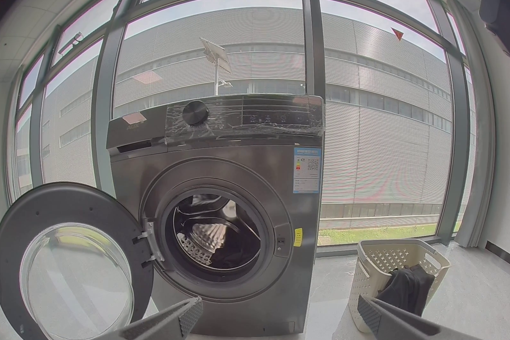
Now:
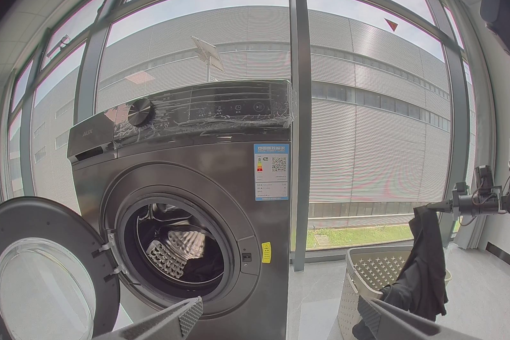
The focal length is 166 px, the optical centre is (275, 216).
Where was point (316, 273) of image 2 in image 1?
[326, 266]
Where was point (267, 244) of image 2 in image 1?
[299, 230]
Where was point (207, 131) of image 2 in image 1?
[256, 134]
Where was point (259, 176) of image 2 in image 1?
[297, 173]
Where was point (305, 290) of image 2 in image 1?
[317, 282]
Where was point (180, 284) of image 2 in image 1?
[211, 271]
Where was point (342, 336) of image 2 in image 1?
[354, 320]
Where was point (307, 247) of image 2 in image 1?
[318, 243]
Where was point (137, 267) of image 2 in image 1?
[173, 254]
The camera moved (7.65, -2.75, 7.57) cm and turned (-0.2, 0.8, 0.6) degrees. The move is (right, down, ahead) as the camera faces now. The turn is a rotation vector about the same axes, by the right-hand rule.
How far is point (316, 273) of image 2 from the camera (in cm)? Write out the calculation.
Same point in image 1: (326, 266)
Lens distortion: small
Without the rotation = (326, 266) rotated by (0.2, -0.8, -0.6) degrees = (324, 265)
Shift in x = 324 - 316 = 8 px, too small to triangulate
Estimated depth ≈ 101.6 cm
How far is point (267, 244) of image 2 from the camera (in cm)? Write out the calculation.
Same point in image 1: (299, 230)
Lens distortion: small
Without the rotation = (299, 230) rotated by (0.2, -0.8, -0.6) degrees = (297, 229)
Shift in x = 297 - 267 = 30 px
Pixels from centre = 297 - 275 = 22 px
Depth = (focal length * move right - pixels from centre * move ahead) / shift = (166 * 7.65 - 22 * 7.57) / 30 = (1269.9 - 166.54) / 30 = 1103.36 / 30 = 36.8 cm
